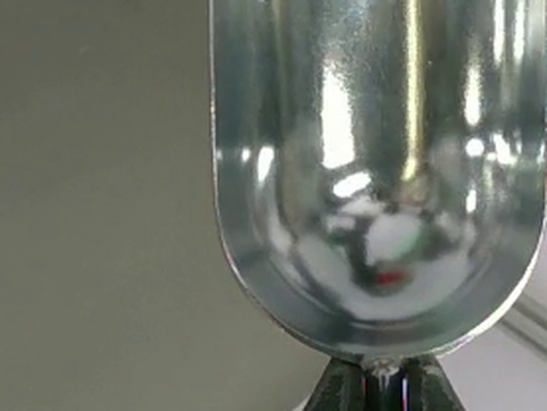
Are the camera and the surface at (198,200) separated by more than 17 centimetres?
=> yes
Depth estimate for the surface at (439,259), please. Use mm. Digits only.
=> 127
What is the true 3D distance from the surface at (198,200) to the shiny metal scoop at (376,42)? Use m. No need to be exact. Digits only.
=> 0.30
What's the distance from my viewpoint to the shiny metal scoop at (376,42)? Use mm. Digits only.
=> 126
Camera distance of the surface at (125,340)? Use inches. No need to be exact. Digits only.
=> 17
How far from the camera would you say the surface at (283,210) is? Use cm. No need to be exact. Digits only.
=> 13
